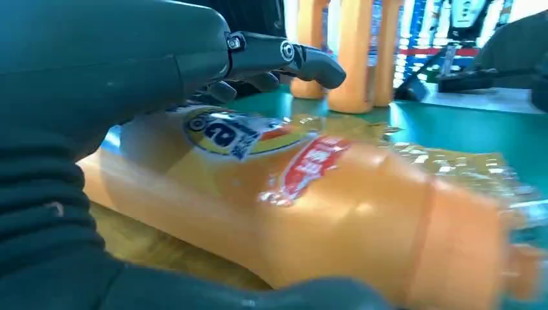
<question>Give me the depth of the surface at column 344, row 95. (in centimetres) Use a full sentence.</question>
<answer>The surface at column 344, row 95 lies at roughly 46.5 cm from the camera.</answer>
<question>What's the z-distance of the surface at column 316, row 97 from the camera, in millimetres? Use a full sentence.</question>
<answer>The camera is separated from the surface at column 316, row 97 by 581 mm.</answer>
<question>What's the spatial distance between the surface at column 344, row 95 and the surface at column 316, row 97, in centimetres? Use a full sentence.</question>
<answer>The distance of the surface at column 344, row 95 from the surface at column 316, row 97 is about 12.2 cm.</answer>
